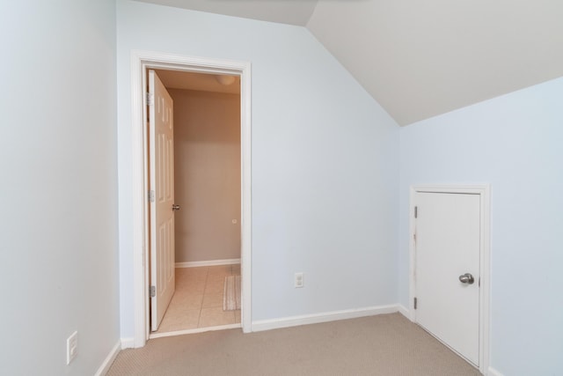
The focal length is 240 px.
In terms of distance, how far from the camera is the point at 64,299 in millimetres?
1120

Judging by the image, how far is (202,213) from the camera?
3.46m

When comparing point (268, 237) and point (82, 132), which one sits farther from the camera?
point (268, 237)

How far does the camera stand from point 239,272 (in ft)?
10.3

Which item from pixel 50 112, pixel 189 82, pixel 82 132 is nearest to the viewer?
pixel 50 112

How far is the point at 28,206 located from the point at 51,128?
359 millimetres

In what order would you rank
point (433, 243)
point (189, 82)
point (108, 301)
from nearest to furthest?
point (108, 301)
point (433, 243)
point (189, 82)

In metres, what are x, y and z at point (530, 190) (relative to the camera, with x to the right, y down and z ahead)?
(1.27, 0.01, 1.21)

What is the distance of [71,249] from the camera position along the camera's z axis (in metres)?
1.18

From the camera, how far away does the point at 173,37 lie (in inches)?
67.3

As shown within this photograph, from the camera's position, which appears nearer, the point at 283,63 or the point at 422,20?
the point at 422,20

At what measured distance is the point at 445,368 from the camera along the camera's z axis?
1.48 m

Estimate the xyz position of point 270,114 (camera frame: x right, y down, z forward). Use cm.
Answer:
(-9, -58, 187)

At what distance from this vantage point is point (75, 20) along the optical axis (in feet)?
3.96

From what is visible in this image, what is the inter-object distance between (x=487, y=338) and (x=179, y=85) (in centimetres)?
388

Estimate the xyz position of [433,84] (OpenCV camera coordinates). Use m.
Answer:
(1.01, -0.69, 1.58)

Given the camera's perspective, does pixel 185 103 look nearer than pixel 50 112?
No

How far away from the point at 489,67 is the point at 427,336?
1.85 metres

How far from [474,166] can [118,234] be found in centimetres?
240

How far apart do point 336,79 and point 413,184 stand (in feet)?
3.61

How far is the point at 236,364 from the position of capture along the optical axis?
1.52 metres

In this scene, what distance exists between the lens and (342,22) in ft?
5.55

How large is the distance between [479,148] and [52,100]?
7.46ft
